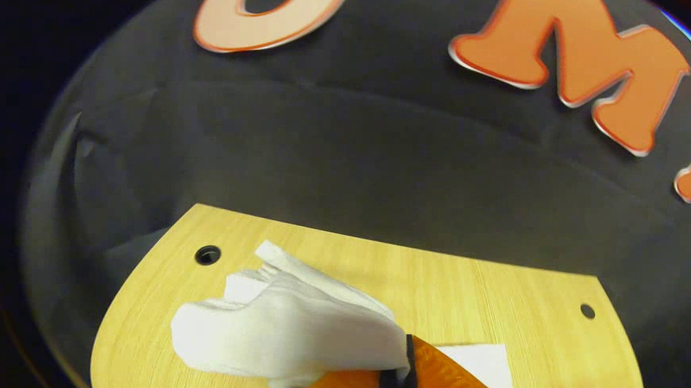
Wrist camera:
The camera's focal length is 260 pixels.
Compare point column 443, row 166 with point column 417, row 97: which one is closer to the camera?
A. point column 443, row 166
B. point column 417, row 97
B. point column 417, row 97
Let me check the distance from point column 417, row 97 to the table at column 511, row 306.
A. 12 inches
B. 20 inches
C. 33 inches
B. 20 inches
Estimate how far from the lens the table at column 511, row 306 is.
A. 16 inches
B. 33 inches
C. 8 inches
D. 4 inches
A. 16 inches
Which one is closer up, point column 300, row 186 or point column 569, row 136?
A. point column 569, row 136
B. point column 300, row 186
A. point column 569, row 136
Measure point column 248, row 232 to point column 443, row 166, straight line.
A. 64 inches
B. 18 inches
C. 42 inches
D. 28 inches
B. 18 inches
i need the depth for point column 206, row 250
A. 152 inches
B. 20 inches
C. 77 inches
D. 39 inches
B. 20 inches
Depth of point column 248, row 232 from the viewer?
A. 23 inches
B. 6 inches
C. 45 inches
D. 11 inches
A. 23 inches
